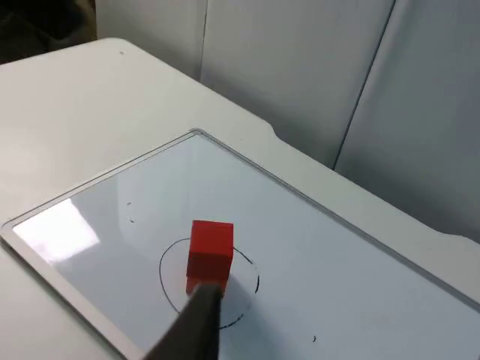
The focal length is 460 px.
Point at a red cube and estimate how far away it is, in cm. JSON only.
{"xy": [210, 244], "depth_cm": 51.4}
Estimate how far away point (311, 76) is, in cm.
86.4
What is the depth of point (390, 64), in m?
0.75
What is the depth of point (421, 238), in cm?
74.3
